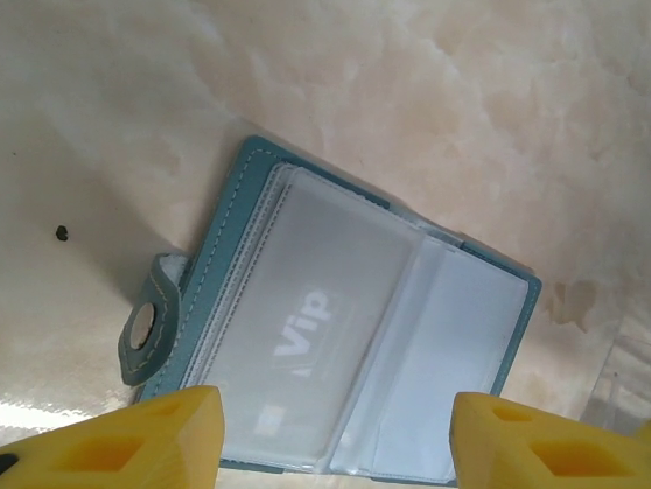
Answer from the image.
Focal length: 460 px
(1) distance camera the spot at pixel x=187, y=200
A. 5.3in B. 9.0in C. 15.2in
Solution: A
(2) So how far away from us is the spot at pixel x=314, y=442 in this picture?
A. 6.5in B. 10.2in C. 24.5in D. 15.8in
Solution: A
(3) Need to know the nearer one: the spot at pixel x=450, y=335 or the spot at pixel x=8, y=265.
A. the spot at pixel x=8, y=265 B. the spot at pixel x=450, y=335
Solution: A
